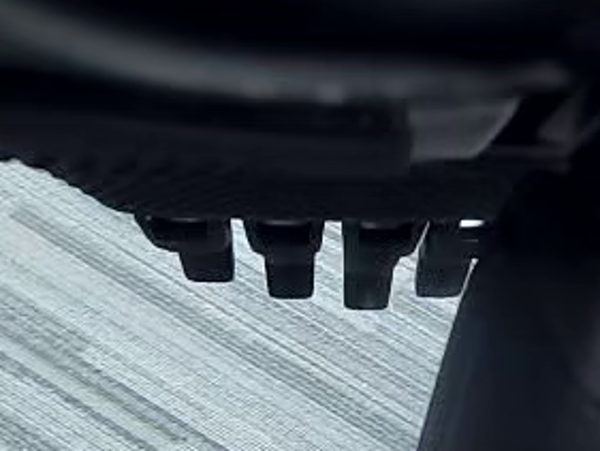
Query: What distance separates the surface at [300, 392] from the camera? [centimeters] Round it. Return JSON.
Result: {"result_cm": 65}
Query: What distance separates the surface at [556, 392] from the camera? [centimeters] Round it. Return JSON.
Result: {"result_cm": 4}
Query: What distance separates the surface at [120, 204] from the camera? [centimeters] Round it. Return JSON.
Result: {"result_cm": 8}
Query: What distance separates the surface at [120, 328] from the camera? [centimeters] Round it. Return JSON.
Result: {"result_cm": 67}
